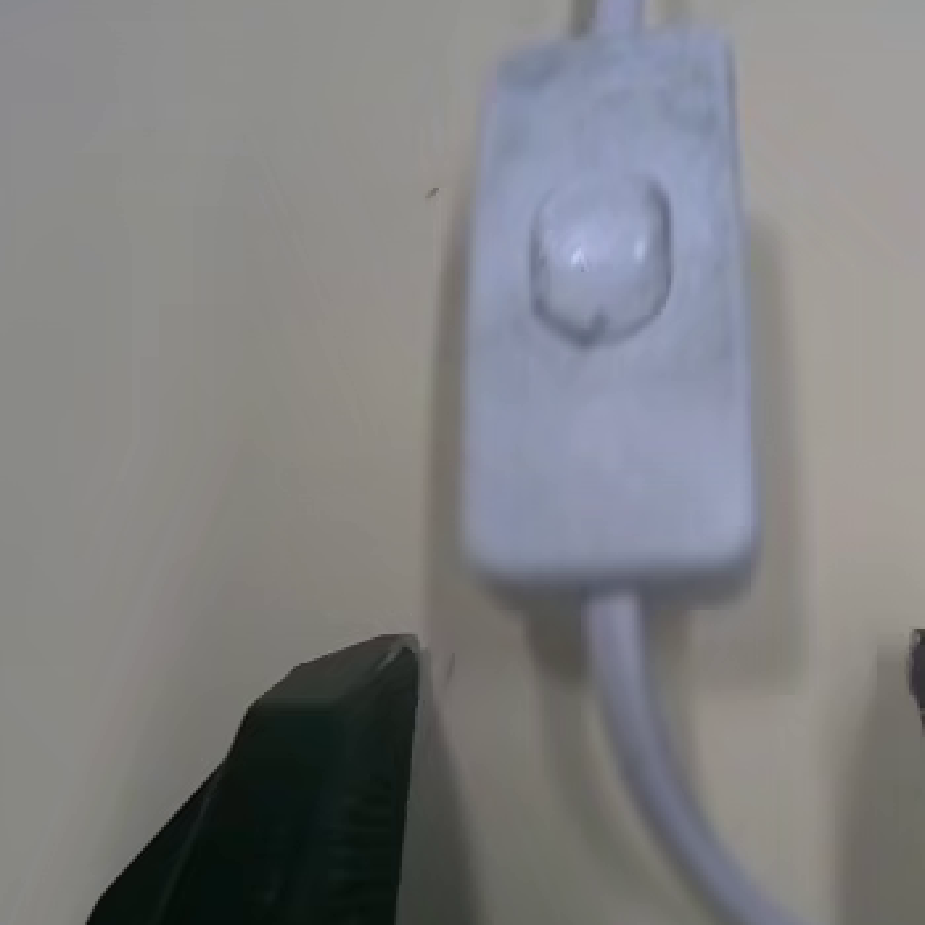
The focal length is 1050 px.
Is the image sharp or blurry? Somewhat blurry
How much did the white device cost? The photo doesn't show its price, so I can't tell.
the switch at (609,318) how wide ~1.3 cm
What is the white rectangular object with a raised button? An inline cord switch
